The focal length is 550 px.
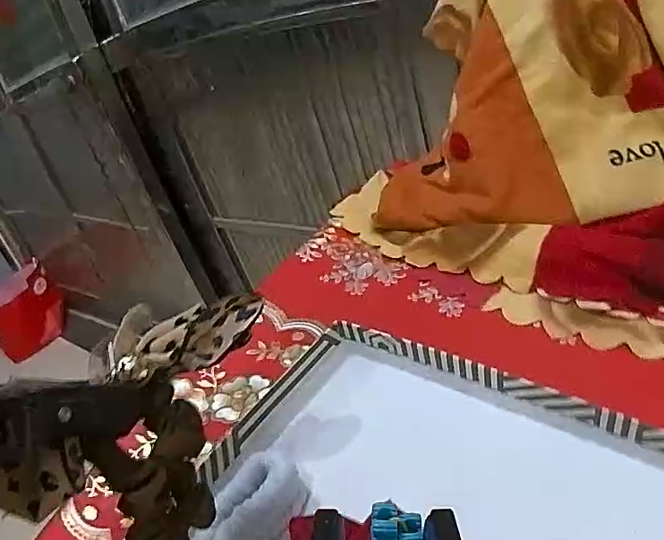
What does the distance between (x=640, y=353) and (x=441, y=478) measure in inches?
7.36

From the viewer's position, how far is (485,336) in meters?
0.441

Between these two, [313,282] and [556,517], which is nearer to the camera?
[556,517]

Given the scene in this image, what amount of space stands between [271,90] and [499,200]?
56.5cm

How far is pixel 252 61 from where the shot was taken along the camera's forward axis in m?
0.928

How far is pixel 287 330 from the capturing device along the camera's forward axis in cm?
51.7

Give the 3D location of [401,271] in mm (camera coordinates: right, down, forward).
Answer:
(68, 1, 545)

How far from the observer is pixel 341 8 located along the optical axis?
0.760 meters

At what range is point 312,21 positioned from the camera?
31.53 inches

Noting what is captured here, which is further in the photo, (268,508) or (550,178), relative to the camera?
(550,178)

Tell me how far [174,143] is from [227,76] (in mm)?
293

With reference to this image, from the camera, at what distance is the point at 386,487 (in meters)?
0.347

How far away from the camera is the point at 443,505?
32.3 cm

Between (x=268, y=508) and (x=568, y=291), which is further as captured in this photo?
(x=568, y=291)

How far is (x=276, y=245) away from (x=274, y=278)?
0.671m

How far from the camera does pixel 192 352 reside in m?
0.227

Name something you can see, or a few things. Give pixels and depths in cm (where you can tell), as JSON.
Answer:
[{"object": "blue beaded bracelet", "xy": [395, 534]}, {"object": "pale blue scrunchie", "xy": [255, 503], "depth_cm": 31.2}, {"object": "tray", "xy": [508, 459], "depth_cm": 33.6}]

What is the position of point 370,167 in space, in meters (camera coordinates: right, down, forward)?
(0.064, -0.177, 0.931)
